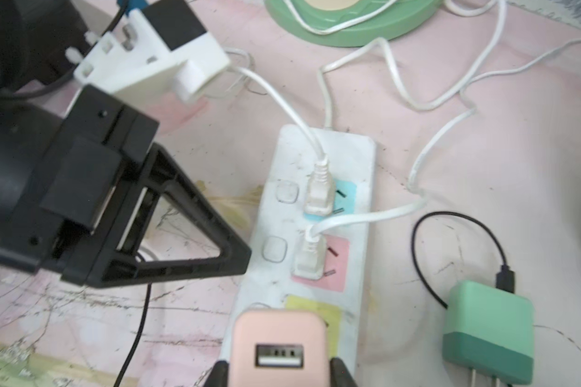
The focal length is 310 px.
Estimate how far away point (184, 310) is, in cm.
22.3
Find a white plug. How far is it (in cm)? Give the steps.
Location: (308, 267)
Opposite edges: (306, 278), (313, 237)
Size in the image = √((313 - 306)² + (278 - 237)²) = 42 px
Real size ≈ 2.6 cm
Distance from the camera = focal length · real size / size in the image = 310 · 2.6 / 42 = 19.2 cm
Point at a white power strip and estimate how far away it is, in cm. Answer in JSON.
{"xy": [330, 295], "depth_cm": 19.6}
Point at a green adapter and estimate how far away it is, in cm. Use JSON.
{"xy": [487, 332], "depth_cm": 18.1}
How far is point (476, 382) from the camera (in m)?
0.20
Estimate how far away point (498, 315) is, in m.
0.18
